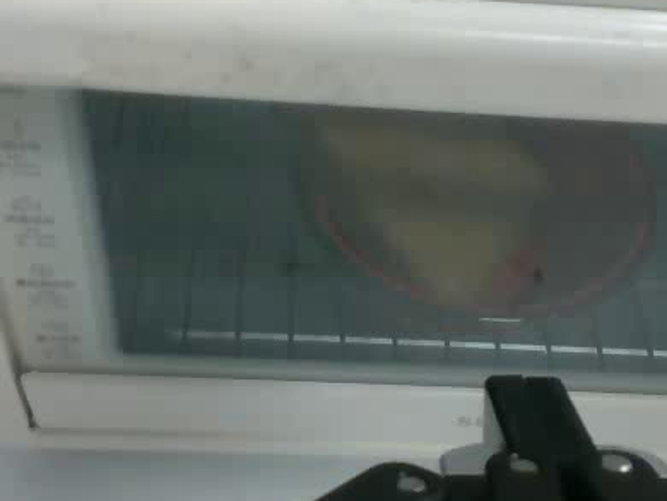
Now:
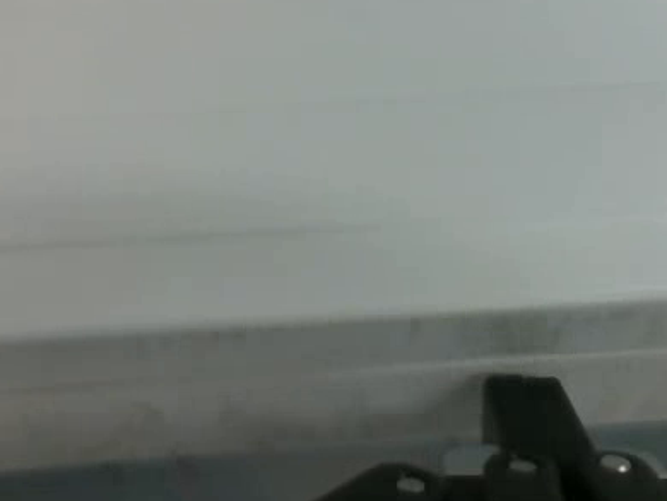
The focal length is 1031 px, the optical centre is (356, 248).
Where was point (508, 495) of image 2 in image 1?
on the gripper
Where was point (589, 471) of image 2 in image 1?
on the gripper
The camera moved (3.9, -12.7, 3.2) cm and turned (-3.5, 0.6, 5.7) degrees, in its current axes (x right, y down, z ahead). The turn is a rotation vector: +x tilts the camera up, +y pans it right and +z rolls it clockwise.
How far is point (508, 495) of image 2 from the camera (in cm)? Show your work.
Match in image 1: it moves with the camera, so can't triangulate
Estimated depth ≈ 12.8 cm
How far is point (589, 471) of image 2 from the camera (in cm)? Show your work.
Match in image 1: it moves with the camera, so can't triangulate
Estimated depth ≈ 13.9 cm
